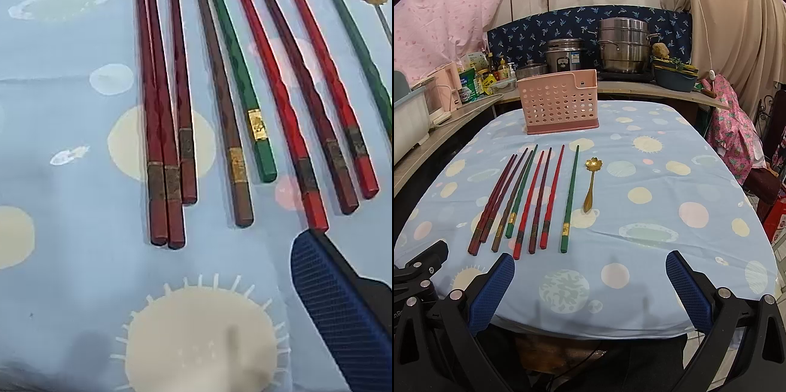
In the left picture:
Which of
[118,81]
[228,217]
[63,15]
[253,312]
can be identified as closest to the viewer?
[253,312]

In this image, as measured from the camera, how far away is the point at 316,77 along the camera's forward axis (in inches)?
10.38

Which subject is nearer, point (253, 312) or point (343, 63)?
point (253, 312)

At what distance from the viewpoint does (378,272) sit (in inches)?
8.10

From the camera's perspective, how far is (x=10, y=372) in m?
0.176

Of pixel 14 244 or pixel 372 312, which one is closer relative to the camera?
pixel 372 312

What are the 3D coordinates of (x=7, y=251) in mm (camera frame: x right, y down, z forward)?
(-85, 28, 200)

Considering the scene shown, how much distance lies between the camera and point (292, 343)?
0.191 metres

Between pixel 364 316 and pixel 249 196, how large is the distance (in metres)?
0.135

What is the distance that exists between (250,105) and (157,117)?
0.050m

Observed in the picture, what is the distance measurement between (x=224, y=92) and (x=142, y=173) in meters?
0.065

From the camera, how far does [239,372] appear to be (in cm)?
18.5

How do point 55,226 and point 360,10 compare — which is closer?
point 55,226

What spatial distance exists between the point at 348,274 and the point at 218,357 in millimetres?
105

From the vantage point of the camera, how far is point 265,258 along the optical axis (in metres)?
0.208

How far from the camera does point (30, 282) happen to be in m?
0.194

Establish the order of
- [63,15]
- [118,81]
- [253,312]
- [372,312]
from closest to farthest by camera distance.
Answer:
1. [372,312]
2. [253,312]
3. [118,81]
4. [63,15]

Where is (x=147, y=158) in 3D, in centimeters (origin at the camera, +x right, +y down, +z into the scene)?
(-2.4, -1.9, 22.8)

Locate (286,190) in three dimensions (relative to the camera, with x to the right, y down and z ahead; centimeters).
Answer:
(4.5, -0.2, 22.6)

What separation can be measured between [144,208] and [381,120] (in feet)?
0.468

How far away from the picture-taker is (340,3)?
294mm

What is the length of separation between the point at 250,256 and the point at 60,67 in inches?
6.08

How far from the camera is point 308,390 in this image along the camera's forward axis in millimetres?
184
